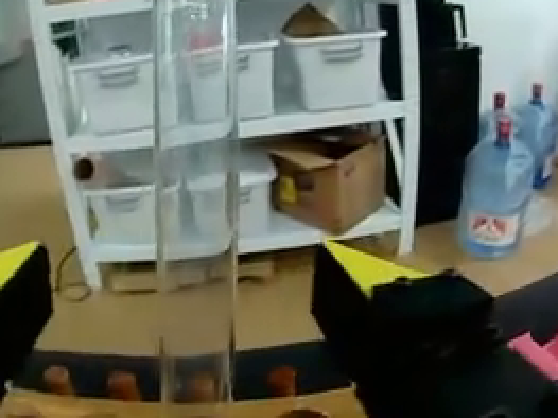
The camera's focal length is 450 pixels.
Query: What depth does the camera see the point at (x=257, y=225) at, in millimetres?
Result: I'd say 1509 millimetres.
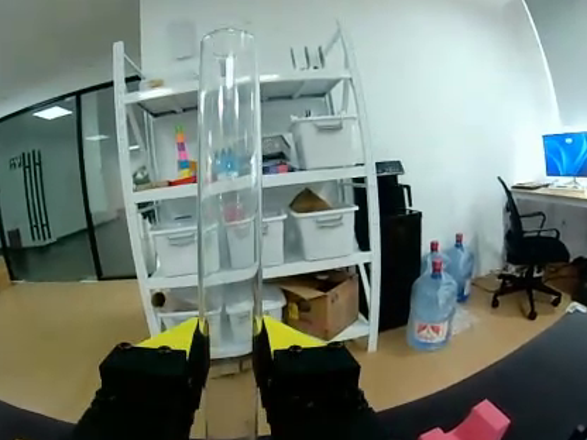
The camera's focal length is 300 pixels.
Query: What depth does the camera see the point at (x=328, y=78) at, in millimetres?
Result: I'd say 1307 millimetres.
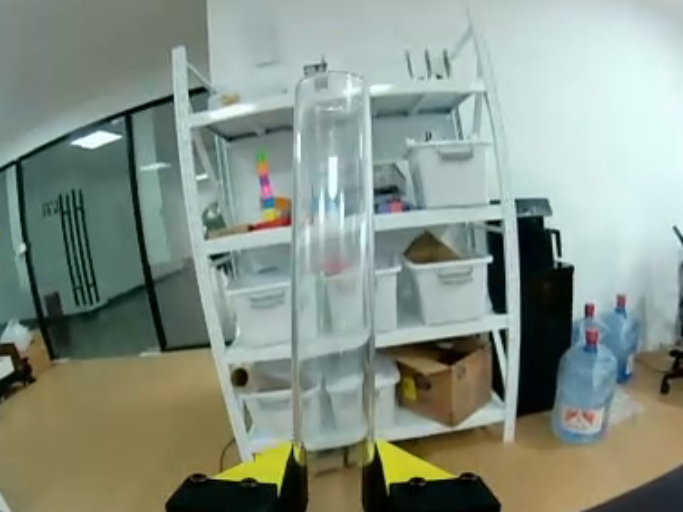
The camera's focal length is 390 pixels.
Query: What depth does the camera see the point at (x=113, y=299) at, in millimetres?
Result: I'd say 3206 millimetres.
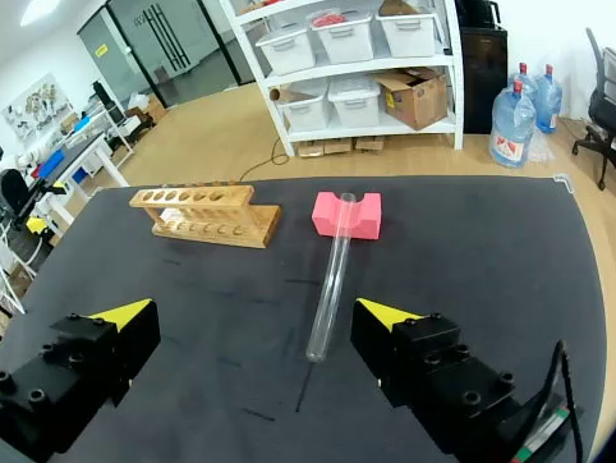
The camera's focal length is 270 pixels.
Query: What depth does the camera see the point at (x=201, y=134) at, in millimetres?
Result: I'd say 2549 millimetres.
